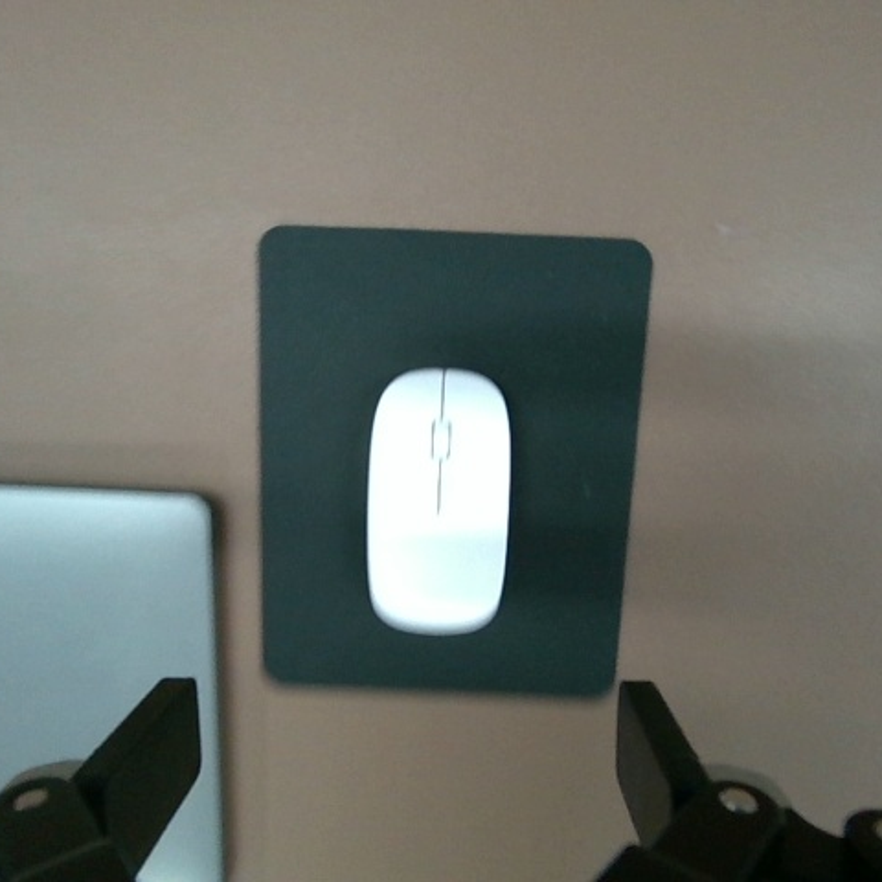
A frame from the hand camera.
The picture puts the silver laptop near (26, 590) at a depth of 0.312 m.
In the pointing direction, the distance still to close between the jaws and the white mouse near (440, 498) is 0.133 m.
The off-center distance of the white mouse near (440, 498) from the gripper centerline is 0.005 m right.
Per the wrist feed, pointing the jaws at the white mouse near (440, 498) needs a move up.
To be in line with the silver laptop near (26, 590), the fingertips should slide 0.178 m left.
